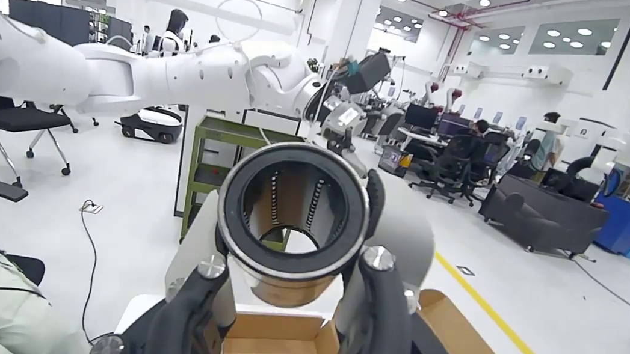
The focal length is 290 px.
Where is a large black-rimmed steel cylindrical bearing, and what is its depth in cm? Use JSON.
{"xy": [287, 190], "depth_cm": 11.7}
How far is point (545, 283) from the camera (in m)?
2.277
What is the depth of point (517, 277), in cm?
228.8
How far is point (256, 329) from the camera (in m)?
0.592
